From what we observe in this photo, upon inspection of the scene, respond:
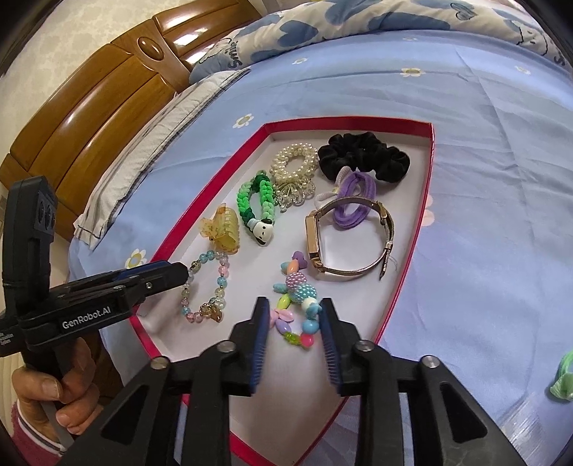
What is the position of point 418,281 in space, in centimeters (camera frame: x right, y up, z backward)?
(8.4, -3.0, -12.4)

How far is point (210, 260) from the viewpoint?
20.7 centimetres

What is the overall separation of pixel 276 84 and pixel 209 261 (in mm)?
446

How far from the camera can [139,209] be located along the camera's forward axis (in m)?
0.385

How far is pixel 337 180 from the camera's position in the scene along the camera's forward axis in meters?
0.175

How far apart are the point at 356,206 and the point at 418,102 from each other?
0.193 meters

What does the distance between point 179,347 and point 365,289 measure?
6.31 inches

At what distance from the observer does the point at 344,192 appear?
171 millimetres

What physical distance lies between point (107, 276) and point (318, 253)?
0.187m

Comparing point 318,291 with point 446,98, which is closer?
point 318,291

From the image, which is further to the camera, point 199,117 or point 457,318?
point 199,117

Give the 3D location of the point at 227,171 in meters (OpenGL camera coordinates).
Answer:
(-0.070, 0.073, -0.257)

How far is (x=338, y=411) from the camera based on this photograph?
0.078m

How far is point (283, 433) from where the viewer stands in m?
0.098

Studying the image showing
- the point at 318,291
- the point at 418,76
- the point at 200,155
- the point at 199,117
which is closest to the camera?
the point at 318,291

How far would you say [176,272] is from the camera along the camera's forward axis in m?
0.163

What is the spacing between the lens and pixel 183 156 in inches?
16.62

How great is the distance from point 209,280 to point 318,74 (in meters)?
0.440

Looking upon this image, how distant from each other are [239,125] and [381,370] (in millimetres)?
425

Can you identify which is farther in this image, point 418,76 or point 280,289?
point 418,76

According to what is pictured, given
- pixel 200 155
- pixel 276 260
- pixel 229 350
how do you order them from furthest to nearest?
pixel 200 155 → pixel 276 260 → pixel 229 350

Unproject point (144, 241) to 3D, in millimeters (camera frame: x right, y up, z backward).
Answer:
(-215, -10, -292)

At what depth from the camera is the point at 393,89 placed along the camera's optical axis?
10.09 inches
